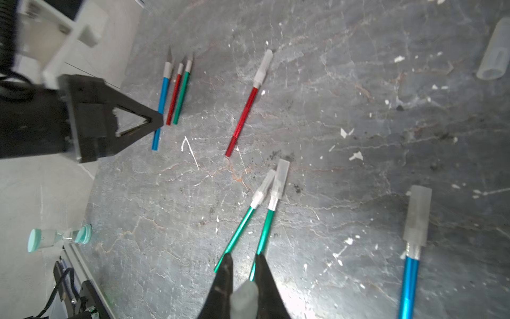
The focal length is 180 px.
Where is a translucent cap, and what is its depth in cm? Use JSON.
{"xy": [282, 170], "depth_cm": 19.6}
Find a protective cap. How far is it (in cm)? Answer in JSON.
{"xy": [418, 209], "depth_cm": 13.2}
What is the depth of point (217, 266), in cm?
22.3
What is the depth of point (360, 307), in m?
0.148
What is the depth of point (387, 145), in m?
0.157
